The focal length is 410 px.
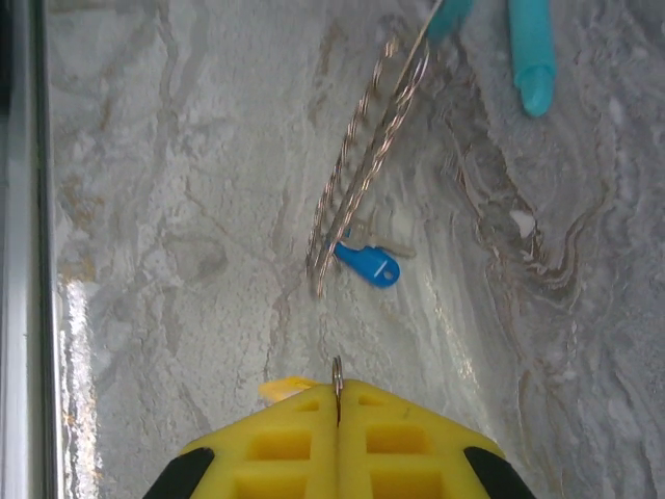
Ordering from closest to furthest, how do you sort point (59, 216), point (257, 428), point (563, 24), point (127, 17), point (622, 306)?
point (257, 428) → point (59, 216) → point (622, 306) → point (127, 17) → point (563, 24)

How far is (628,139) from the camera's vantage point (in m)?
0.348

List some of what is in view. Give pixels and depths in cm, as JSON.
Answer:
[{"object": "blue key", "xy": [369, 264], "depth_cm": 23.5}, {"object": "teal pen", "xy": [531, 51], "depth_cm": 33.4}]

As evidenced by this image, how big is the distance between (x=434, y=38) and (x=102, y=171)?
0.294 m

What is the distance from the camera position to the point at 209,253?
23.2 centimetres

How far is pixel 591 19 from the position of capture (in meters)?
0.427

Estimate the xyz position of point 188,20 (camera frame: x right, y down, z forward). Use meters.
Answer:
(-0.113, -0.179, 0.314)

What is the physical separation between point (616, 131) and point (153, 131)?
376 mm

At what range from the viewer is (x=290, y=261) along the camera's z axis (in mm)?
239

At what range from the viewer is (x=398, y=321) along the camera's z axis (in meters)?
0.235

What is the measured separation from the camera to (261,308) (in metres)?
0.223

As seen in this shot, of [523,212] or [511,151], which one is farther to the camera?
[511,151]

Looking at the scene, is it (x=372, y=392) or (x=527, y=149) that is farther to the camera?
(x=527, y=149)

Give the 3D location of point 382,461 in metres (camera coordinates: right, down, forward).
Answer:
(0.007, 0.031, 0.060)

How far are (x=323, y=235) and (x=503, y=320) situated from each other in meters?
0.122

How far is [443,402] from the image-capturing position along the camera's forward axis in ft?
0.718

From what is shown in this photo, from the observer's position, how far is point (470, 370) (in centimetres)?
23.0

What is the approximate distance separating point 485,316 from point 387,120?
0.158 m
